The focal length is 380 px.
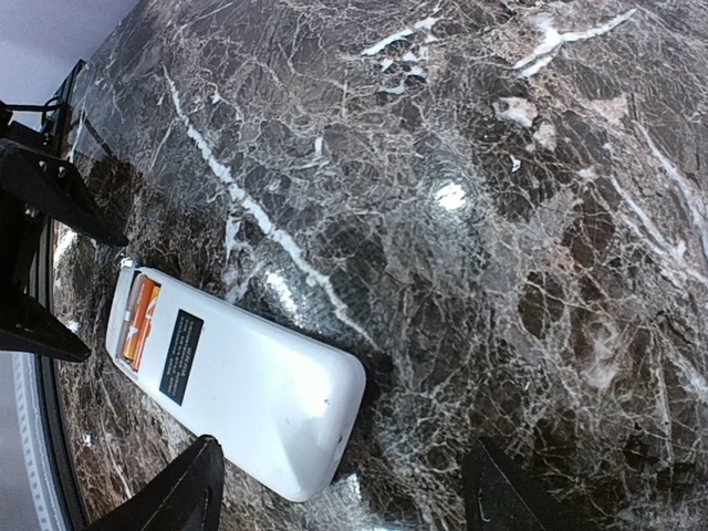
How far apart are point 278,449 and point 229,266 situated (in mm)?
84

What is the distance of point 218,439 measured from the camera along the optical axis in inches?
4.84

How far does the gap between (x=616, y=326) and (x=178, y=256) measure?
0.191 m

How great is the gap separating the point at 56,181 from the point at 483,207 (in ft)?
0.706

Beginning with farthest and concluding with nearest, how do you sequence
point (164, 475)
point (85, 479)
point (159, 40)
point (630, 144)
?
point (159, 40) > point (85, 479) > point (630, 144) > point (164, 475)

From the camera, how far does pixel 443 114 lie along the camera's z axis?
134 millimetres

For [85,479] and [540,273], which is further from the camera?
[85,479]

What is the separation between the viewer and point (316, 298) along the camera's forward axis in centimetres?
14.0

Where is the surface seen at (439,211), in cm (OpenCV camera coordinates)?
(3.3, -1.9, 12.6)

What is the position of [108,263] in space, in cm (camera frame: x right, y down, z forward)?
(-15.5, -0.2, 21.8)

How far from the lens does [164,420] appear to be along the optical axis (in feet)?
0.535

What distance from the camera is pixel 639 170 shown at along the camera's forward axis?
0.096 m

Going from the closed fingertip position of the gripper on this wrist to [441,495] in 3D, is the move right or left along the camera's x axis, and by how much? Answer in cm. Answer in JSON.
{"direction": "right", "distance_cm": 3.1}

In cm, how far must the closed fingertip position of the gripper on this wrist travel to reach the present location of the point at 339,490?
3.6

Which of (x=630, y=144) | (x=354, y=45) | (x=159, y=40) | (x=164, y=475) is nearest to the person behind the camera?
(x=164, y=475)

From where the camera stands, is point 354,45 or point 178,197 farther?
point 178,197

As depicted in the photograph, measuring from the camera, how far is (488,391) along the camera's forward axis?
0.105 meters

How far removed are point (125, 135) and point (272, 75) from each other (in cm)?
15.1

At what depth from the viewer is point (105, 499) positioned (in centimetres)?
17.6

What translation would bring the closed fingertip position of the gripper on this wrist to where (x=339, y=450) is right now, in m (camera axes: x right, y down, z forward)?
(-0.002, 0.006, 0.017)

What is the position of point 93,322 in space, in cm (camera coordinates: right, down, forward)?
(-16.6, 3.7, 21.3)

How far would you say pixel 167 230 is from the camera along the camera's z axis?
193mm

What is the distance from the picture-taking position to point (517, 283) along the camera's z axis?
0.109 metres

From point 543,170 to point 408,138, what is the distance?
52 mm

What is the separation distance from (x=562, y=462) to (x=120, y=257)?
249 millimetres

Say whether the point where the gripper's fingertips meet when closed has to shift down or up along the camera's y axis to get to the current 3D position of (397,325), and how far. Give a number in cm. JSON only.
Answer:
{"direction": "up", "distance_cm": 3.2}
